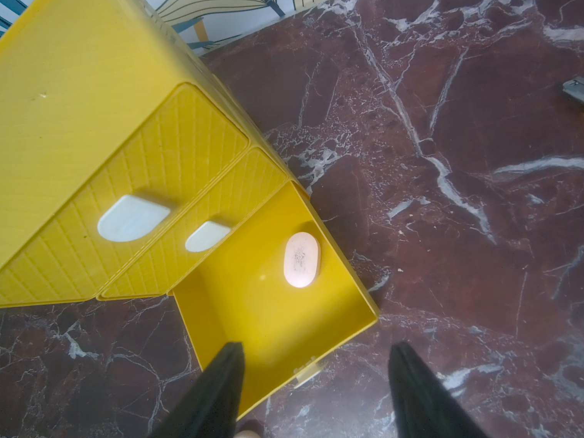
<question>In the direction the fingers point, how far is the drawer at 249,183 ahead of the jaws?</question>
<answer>The drawer at 249,183 is 16.2 centimetres ahead.</answer>
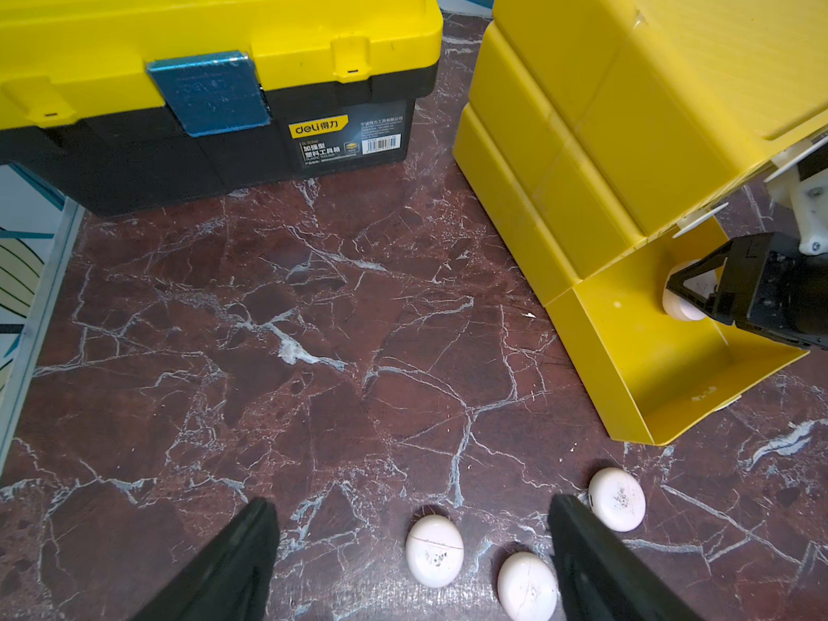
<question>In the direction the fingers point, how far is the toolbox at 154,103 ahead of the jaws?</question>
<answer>The toolbox at 154,103 is 22.0 centimetres ahead.</answer>
